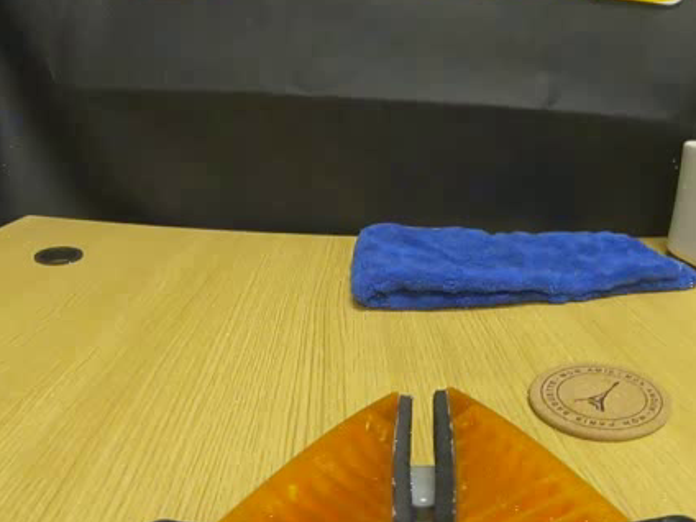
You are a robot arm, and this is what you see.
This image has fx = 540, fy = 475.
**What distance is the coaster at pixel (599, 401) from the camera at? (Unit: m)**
approx. 0.28 m

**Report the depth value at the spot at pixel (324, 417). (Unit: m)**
approx. 0.27 m

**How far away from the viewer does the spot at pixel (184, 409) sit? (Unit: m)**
approx. 0.27 m

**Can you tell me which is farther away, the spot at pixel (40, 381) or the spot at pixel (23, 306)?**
the spot at pixel (23, 306)

